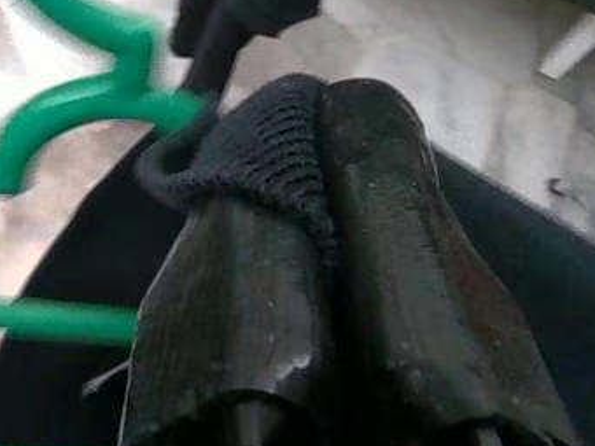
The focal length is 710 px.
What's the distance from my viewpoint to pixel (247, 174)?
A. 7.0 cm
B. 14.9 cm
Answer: A.
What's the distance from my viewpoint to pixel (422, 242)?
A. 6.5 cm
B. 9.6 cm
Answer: A.
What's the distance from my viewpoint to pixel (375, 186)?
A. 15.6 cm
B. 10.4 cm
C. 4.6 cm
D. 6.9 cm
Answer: D.
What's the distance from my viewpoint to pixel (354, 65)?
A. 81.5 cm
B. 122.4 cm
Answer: B.
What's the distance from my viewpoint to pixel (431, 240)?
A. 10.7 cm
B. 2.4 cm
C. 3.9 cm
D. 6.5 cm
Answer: D.
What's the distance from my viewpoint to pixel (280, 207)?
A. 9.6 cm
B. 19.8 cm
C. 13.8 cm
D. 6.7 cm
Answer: D.
